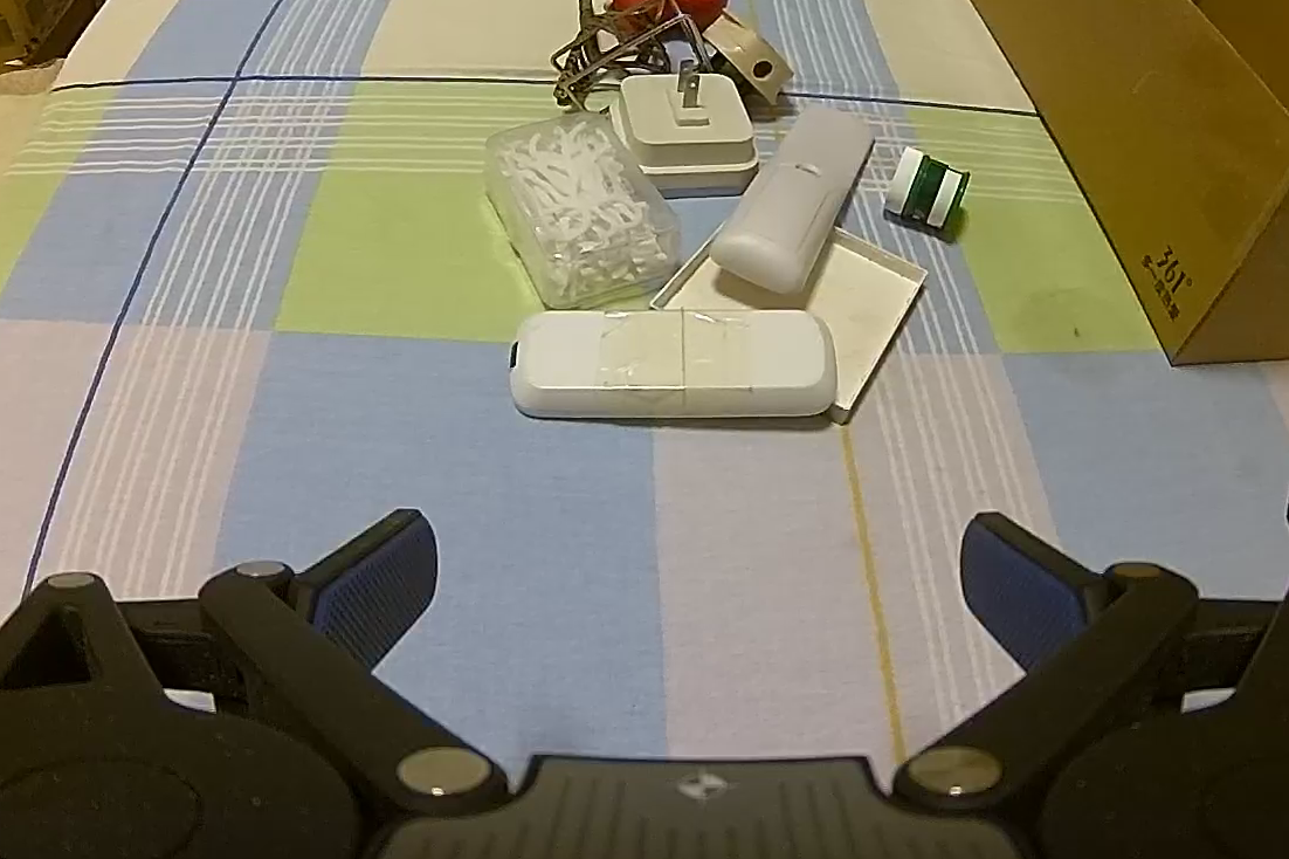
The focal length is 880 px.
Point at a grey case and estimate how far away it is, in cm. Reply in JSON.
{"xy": [794, 204], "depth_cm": 35.8}
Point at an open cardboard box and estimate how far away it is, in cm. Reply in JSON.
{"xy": [1225, 128], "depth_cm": 31.3}
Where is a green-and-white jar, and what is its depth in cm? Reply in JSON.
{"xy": [926, 191], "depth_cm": 38.3}
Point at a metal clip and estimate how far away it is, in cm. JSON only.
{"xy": [604, 52], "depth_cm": 42.8}
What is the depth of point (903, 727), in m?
0.247
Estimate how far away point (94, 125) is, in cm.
38.0
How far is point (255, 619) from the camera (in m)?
0.079
